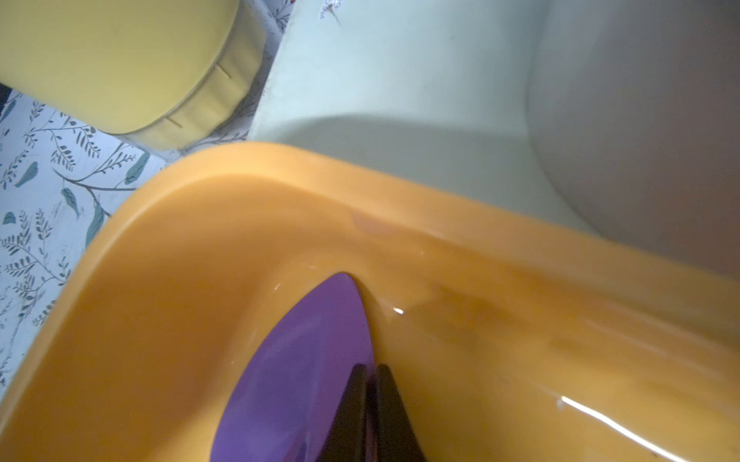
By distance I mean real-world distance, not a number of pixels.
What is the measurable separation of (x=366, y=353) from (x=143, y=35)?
13.2 cm

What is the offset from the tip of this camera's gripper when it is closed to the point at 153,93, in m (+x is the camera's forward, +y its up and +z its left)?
(0.012, 0.103, 0.089)

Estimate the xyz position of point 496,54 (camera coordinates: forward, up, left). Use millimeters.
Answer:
(82, 52, -40)

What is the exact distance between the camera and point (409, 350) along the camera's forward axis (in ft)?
0.289

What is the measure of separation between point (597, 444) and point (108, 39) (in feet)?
0.645

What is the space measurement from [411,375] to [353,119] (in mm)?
85

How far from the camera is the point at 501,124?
0.253ft

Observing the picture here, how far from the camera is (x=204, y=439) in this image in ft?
0.345

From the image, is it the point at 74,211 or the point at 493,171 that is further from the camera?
the point at 74,211

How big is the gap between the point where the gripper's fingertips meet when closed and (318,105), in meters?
0.097

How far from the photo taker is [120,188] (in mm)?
192

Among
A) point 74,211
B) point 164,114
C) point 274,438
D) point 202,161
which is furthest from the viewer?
point 74,211

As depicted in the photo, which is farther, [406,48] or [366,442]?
[406,48]

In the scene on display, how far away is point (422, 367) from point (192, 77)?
0.466ft

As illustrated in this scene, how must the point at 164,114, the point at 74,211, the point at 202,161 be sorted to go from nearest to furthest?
the point at 202,161, the point at 164,114, the point at 74,211

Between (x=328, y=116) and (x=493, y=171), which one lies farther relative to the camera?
(x=328, y=116)

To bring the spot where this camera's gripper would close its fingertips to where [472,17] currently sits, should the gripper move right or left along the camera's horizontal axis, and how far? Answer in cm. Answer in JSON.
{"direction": "right", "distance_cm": 3.4}

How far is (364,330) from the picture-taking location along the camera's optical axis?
0.288 feet

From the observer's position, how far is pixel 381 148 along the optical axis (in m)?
0.088

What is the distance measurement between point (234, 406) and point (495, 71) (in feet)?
0.463

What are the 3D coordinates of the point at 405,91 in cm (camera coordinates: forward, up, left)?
(8.9, 4.5, -1.2)

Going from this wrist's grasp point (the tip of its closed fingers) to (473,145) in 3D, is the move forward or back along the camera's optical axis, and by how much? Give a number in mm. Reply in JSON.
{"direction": "back", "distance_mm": 17}

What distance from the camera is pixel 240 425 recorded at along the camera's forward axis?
0.310 ft

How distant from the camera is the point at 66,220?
20.3cm

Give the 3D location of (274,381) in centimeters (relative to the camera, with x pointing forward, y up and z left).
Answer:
(9.3, -5.1, 3.4)

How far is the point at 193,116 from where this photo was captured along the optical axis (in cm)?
12.3

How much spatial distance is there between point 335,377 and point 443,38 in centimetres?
11.4
